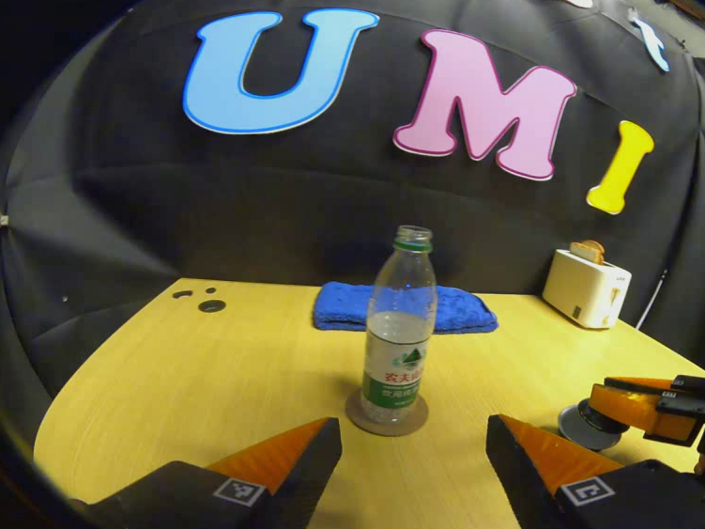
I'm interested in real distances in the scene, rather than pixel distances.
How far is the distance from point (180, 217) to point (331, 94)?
0.40m

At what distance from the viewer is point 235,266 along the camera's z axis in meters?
0.62

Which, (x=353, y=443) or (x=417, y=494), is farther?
(x=353, y=443)

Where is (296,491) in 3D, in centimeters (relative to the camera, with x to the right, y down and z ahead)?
(-2.9, 9.7, 8.2)

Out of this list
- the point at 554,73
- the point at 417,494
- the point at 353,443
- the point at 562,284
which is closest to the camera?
the point at 417,494

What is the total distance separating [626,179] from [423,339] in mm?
793

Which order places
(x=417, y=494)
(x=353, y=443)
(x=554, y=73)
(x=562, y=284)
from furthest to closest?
(x=562, y=284) > (x=554, y=73) > (x=353, y=443) > (x=417, y=494)

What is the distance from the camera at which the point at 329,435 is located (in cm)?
13.3

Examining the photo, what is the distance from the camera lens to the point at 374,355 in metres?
0.28

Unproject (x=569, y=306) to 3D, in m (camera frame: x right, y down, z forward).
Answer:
(0.541, 0.116, 0.596)

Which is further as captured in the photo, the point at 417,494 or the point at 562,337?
the point at 562,337

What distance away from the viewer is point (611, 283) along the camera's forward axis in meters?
0.49

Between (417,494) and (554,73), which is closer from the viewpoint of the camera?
(417,494)

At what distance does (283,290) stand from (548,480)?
62.5 centimetres

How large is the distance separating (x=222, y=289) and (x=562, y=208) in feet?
2.71

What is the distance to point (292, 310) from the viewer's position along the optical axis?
1.881 feet

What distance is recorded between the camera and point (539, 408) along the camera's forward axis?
32.0cm

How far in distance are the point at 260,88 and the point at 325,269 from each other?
1.461ft

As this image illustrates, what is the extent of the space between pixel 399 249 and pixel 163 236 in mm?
567

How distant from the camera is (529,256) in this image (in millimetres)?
641

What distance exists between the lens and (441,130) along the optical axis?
1.654ft

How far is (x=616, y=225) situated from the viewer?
581 millimetres

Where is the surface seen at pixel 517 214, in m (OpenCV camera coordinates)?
(0.367, -0.136, 0.590)
